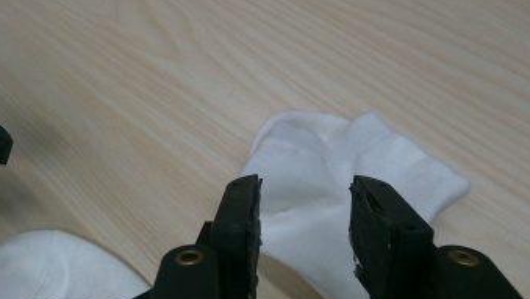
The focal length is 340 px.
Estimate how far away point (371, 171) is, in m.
0.159
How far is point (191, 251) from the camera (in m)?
0.073
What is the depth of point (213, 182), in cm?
18.0
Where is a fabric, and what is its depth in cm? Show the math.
Location: (315, 147)
Edges: (286, 264), (388, 127)
Size in pixels = √((388 − 286)² + (264 − 127)²) = 171 px
Physical size ≈ 8.3 cm
Depth = focal length × physical size / size in pixels = 340 × 8.3 / 171 = 16.5 cm
